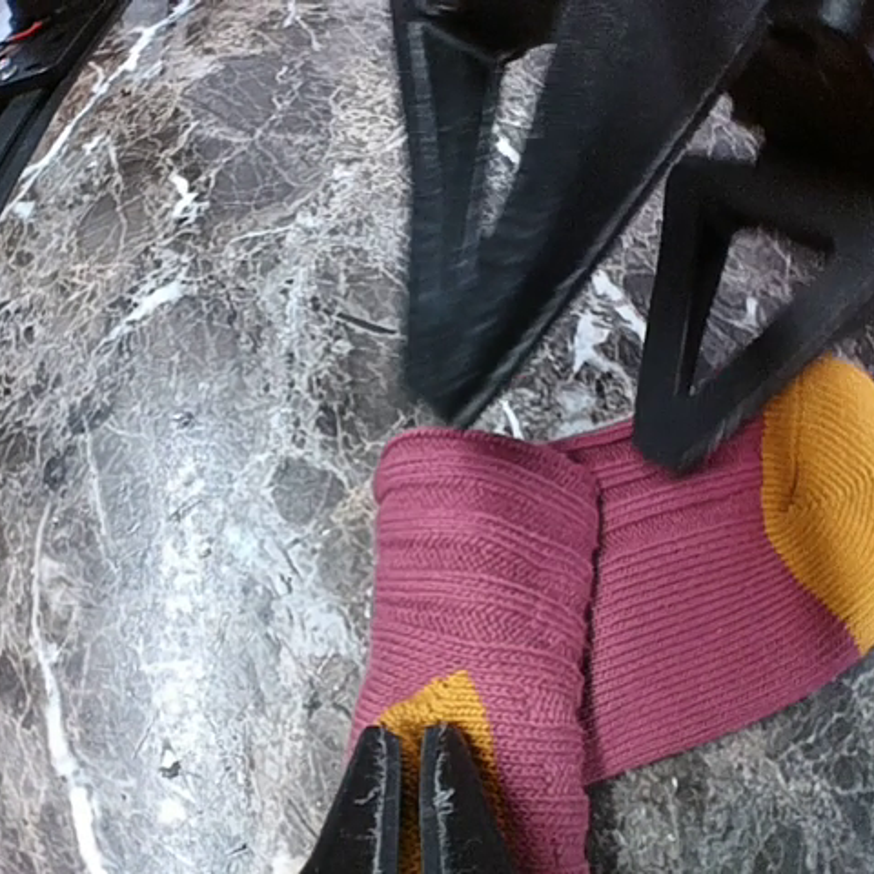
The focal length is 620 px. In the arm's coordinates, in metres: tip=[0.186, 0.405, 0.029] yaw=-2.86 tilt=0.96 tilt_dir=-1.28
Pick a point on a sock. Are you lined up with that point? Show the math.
Sock: pixel (487, 532)
Going straight down, the gripper lands at: (409, 754)
Error right in the image ≈ 0.013 m
Error up in the image ≈ 0.037 m
Image right, in the arm's axes = (cos(yaw), sin(yaw)) = (cos(-2.86), sin(-2.86)) = (-0.961, -0.278)
Image up, in the arm's axes = (-sin(yaw), cos(yaw)) = (0.278, -0.961)
Move = error right × image right + error up × image up = 0.013 × (-0.961, -0.278) + 0.037 × (0.278, -0.961) = (-0.002, -0.039) m
Goal = tip + move = (0.186, 0.405) + (-0.002, -0.039) = (0.184, 0.366) m
Length of the move = √((-0.002)² + (-0.039)²) = 0.039 m
Lined up (within 0.02 m)? 0.039 ≥ 0.02, so no
